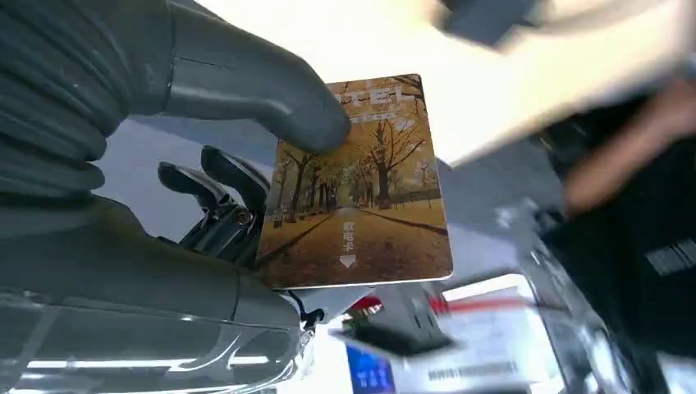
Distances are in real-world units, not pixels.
The straight-line distance between pixel (257, 25) and pixel (295, 46) is 3.6 centimetres.
In this image, the depth of pixel (295, 46) is roughly 29.9 centimetres.
From where the picture was taken, pixel (257, 25) is about 27.4 centimetres away.
